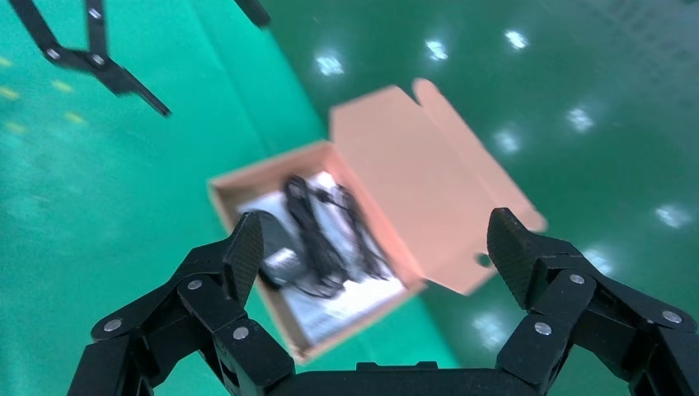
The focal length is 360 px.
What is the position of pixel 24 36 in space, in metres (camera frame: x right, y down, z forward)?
(-0.491, -0.248, 0.535)

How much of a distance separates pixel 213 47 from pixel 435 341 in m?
0.608

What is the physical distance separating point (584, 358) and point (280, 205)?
515 millimetres

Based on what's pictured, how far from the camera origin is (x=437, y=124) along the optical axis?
0.610m

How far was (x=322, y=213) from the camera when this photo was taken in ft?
1.723

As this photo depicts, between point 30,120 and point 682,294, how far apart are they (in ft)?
3.594

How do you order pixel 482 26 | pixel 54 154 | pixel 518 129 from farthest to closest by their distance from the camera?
pixel 482 26, pixel 518 129, pixel 54 154

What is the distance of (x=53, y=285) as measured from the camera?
0.393 metres

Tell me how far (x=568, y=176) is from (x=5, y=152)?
910 millimetres

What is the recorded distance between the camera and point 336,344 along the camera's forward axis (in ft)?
1.442

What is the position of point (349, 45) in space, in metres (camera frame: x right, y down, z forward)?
(-0.006, -0.330, 0.757)

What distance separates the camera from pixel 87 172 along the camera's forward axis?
464mm

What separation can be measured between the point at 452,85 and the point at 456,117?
0.618 ft

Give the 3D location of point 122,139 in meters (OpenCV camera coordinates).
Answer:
(-0.322, -0.087, 0.501)

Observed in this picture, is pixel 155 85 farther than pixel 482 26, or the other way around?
pixel 482 26

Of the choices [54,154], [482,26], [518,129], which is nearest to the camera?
[54,154]

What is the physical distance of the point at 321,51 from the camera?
72.4 cm

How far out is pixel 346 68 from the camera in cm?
71.9

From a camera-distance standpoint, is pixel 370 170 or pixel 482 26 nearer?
pixel 370 170

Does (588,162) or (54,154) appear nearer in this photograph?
(54,154)

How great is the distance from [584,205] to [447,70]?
0.398 meters

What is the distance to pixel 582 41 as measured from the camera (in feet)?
3.336

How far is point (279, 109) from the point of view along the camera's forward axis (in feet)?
2.016
